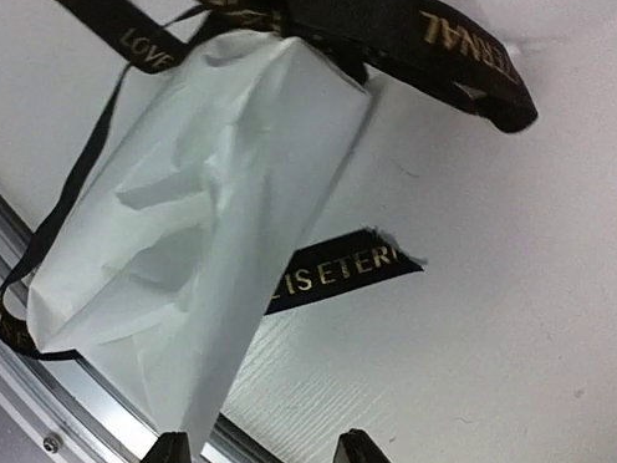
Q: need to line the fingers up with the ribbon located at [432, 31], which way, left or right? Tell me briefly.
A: right
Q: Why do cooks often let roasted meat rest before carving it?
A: Resting helps the meat keep more of its juices when it is cut.
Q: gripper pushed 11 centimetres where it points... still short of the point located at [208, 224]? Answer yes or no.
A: No
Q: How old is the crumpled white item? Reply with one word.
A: Unknown
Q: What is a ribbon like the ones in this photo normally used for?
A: It is normally used for tying and decorating gifts or bouquets.
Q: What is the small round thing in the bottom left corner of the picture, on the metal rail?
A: A screw or bolt head
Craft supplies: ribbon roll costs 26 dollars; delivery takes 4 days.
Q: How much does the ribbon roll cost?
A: The ribbon roll costs 26 dollars.
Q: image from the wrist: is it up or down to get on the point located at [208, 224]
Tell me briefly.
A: Up, in the camera frame.
